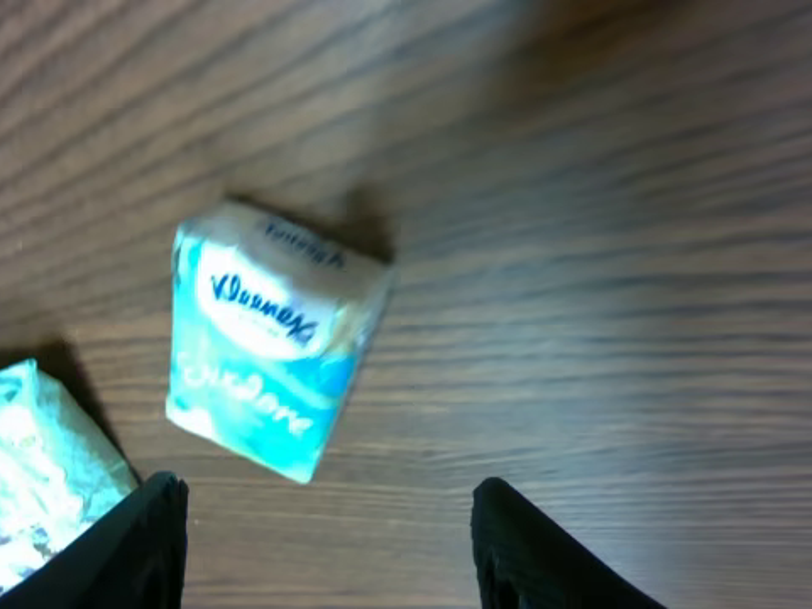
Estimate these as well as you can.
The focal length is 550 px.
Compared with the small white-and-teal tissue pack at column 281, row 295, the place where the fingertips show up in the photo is lower.
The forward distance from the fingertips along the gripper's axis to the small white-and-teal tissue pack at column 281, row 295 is 4.8 cm.
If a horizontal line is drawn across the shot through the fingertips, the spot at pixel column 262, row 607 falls below it.
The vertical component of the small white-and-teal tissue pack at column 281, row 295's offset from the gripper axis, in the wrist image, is 1.8 cm up.
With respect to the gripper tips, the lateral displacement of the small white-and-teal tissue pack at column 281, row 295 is 1.5 cm left.
